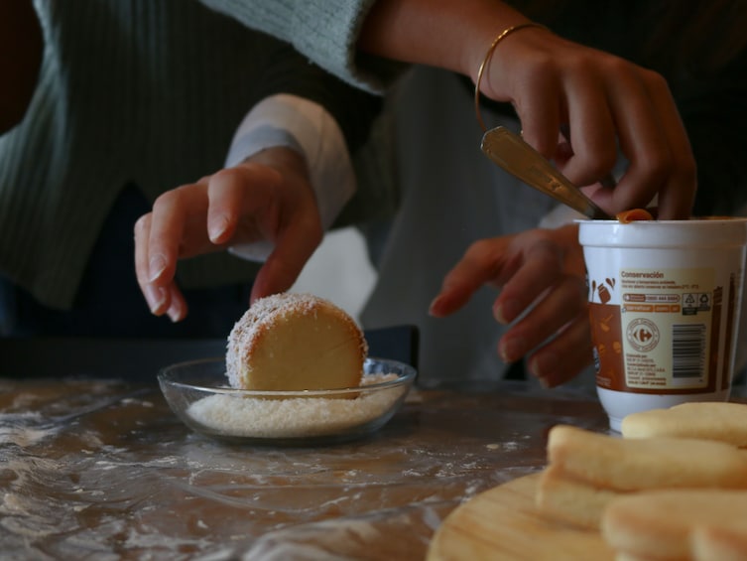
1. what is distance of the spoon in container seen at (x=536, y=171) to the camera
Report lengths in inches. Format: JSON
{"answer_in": 27.7}
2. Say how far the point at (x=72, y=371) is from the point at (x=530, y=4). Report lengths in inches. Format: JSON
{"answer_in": 16.7}
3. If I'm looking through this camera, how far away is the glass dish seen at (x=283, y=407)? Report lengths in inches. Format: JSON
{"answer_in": 26.4}
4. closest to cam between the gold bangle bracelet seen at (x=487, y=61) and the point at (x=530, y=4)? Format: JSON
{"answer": "gold bangle bracelet seen at (x=487, y=61)"}
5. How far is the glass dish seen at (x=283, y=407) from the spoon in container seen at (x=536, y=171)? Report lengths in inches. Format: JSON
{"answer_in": 7.4}
